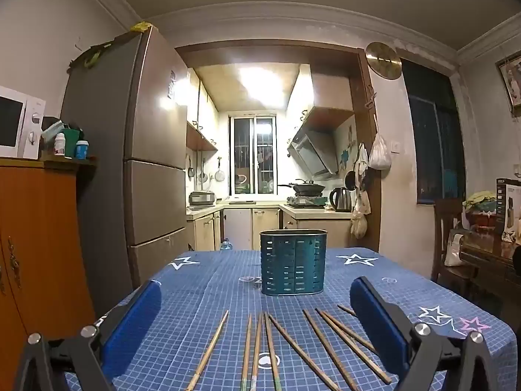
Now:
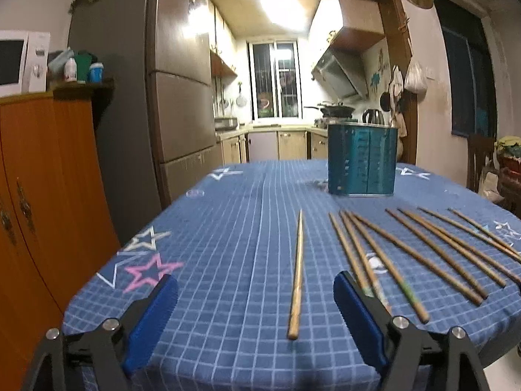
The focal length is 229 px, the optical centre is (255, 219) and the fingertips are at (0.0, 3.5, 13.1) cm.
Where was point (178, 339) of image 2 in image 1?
out of view
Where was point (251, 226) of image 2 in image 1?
[185, 321]
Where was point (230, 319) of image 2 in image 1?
[151, 385]
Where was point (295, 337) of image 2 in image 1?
out of view
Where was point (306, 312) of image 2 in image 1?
[198, 389]
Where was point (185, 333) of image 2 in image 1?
[124, 389]
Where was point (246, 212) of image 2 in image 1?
[186, 309]
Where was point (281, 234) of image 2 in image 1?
[204, 331]
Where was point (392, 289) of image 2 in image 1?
[267, 382]
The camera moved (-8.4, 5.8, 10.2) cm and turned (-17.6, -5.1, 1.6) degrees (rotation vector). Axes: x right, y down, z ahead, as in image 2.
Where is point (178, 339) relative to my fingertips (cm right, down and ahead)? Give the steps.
In image 1: out of view, so can't triangulate
Estimated depth ~ 14.8 cm
Right of the camera ~ -5.8 cm
Down from the camera ~ 9.1 cm
Offset = (right, down, depth) - fingertips = (-5.8, 9.1, 14.8) - (0.0, 3.5, 13.1) = (-5.8, 5.6, 1.7) cm
Is that point where the fingertips would close? no
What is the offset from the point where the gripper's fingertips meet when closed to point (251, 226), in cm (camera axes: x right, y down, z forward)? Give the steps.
In image 1: (185, 321)
Lens distortion: too large to triangulate
Estimated depth ~ 32.3 cm
Right of the camera = (x - centre x) * depth / focal length = (251 - 255) * 32.3 / 229 = -0.6 cm
Down from the camera = (y - centre y) * depth / focal length = (226 - 219) * 32.3 / 229 = 1.0 cm
Offset = (right, down, depth) - fingertips = (-0.6, 1.0, 32.3) - (0.0, 3.5, 13.1) = (-0.6, -2.5, 19.2) cm
Is that point where the fingertips would close? no
